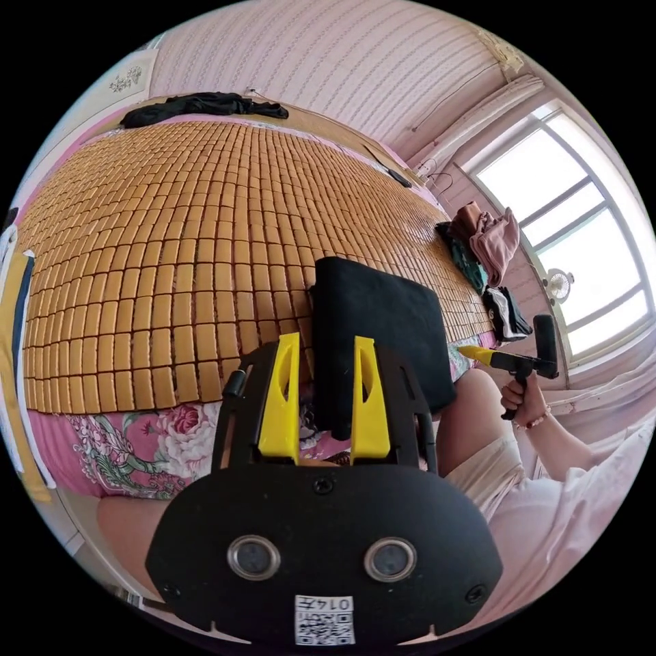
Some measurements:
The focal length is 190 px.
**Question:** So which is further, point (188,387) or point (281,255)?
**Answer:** Between point (188,387) and point (281,255), the one lying at greater depth is point (281,255).

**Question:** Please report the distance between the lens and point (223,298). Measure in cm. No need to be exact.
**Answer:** From where the picture was taken, point (223,298) is about 21 centimeters away.

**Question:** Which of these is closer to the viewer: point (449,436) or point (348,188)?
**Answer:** Of point (449,436) and point (348,188), the camera is closer to point (449,436).

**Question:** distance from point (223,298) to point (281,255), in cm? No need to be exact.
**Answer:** Measured in 3D, the distance from point (223,298) to point (281,255) is 11 centimeters.

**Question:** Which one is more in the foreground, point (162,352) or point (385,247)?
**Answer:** Checking point (162,352) against point (385,247), the one with less depth is point (162,352).

